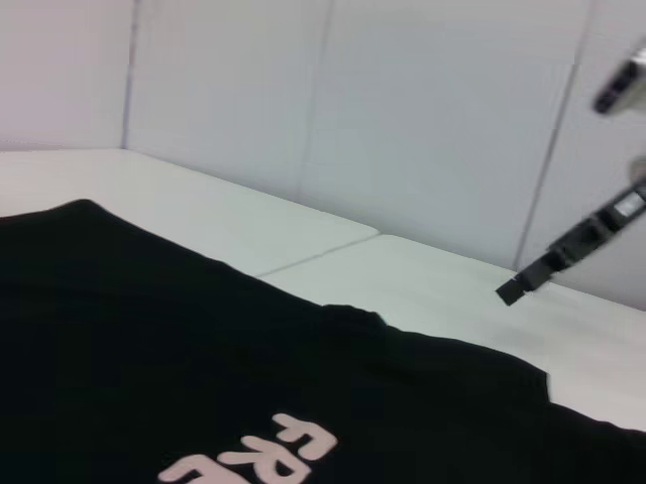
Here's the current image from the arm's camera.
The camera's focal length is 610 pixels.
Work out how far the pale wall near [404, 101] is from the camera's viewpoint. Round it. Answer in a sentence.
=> Seen from the camera, the pale wall near [404, 101] lies at a depth of 0.82 metres.
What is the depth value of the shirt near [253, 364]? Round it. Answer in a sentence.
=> Looking through the camera, the shirt near [253, 364] is about 0.45 metres away.
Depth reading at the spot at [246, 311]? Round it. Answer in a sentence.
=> The distance between the lens and the spot at [246, 311] is 0.53 metres.
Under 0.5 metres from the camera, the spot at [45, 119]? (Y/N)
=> N
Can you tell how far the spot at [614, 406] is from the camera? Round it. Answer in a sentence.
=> The spot at [614, 406] appears at a camera distance of 0.48 metres.
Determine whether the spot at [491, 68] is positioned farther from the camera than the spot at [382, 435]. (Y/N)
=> Y
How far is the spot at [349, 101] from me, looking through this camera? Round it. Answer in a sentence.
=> From the viewpoint of this photo, the spot at [349, 101] is 0.86 metres away.
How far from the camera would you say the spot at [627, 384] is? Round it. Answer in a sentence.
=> The z-distance from the camera to the spot at [627, 384] is 0.53 metres.
